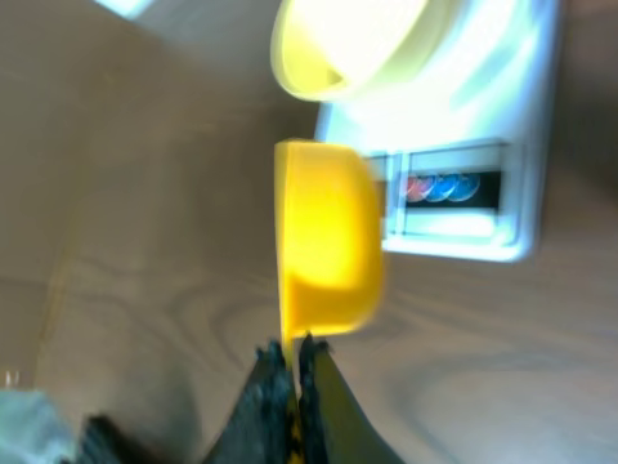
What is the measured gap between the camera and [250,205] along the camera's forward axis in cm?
41.6

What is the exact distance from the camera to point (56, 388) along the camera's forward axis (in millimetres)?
704

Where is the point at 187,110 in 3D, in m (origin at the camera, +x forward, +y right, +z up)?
(0.570, -0.170, 0.170)

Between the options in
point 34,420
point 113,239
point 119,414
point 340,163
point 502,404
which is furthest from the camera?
point 34,420

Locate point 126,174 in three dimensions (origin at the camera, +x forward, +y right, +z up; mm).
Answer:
(678, -305, 96)

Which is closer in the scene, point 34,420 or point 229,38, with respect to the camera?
point 229,38

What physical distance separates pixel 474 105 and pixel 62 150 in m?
0.844

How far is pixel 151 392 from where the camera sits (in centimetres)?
46.9

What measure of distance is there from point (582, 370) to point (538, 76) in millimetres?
151

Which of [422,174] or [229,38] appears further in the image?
[229,38]

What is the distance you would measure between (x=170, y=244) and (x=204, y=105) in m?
0.186

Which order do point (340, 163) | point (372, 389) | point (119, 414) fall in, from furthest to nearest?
point (119, 414)
point (372, 389)
point (340, 163)

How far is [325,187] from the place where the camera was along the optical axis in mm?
104

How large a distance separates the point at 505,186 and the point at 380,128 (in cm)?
9.6

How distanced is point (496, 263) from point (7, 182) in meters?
0.868

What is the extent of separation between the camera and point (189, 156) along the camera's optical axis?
531mm

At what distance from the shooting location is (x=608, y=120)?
21.8 cm

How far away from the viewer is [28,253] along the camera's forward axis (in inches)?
31.20

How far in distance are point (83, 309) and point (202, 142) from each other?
39.3 cm

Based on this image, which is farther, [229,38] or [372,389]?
[229,38]

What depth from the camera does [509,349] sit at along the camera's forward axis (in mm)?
226

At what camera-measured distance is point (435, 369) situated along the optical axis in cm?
25.0

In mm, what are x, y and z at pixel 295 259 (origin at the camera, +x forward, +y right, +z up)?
(99, -3, -6)
